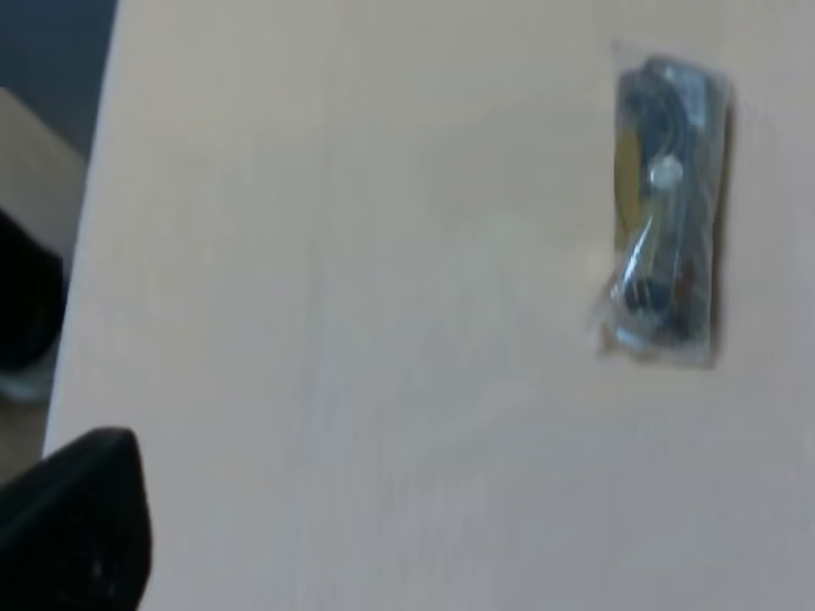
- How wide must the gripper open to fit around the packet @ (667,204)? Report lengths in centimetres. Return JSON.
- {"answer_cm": 4}
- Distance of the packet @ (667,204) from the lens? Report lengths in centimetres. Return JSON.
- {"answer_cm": 35}
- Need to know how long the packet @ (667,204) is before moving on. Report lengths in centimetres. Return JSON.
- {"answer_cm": 12}
